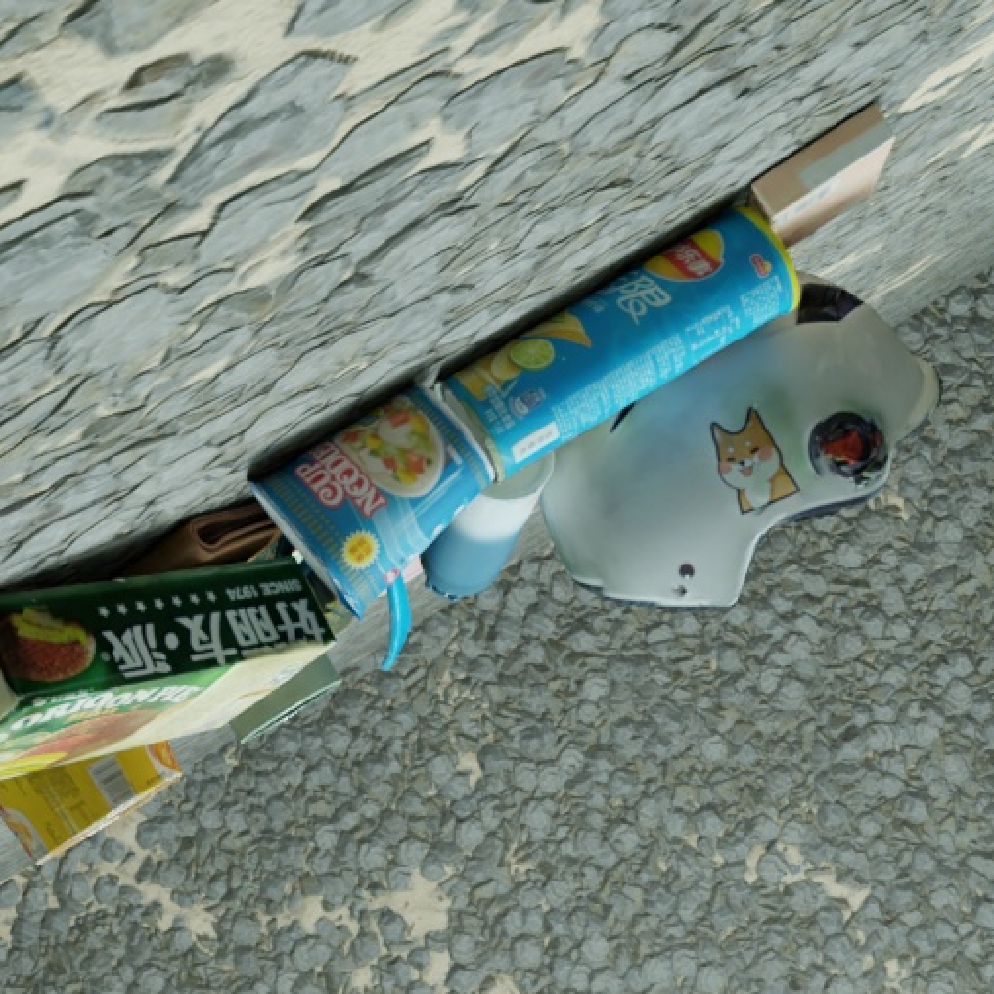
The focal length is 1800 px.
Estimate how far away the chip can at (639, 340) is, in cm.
104.5
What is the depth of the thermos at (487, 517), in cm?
118.8
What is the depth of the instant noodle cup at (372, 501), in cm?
98.8
